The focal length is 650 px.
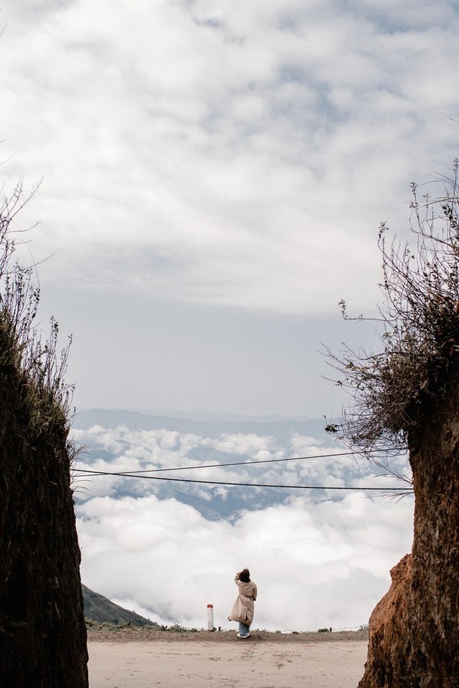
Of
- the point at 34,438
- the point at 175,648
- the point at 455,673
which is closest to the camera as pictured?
the point at 455,673

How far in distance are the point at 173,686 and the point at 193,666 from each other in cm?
179

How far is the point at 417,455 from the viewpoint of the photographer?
22.9 feet

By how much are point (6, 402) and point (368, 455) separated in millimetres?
4149

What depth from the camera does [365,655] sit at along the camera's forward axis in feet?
46.8

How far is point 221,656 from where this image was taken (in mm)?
14125

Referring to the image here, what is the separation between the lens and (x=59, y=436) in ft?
26.1

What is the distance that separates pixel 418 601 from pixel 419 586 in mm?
141

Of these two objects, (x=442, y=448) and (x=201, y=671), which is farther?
(x=201, y=671)

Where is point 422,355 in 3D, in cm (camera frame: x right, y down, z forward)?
(195, 12, 655)

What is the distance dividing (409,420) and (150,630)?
13.5m

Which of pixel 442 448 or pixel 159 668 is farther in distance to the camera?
pixel 159 668

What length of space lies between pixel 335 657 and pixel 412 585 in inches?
340

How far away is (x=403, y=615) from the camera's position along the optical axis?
22.0ft

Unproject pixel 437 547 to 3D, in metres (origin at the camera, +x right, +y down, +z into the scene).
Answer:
(1.98, 1.94, 6.17)

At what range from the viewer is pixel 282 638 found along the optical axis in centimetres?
1673

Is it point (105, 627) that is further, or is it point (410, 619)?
point (105, 627)

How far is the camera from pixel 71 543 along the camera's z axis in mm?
7816

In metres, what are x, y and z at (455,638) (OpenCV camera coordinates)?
(2.01, 2.62, 5.76)

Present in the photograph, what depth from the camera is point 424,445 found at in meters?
6.78

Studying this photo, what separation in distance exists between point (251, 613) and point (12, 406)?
12.1m

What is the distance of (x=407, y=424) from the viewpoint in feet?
23.1

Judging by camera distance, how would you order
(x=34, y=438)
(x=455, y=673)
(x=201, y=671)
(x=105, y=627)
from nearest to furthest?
(x=455, y=673) < (x=34, y=438) < (x=201, y=671) < (x=105, y=627)
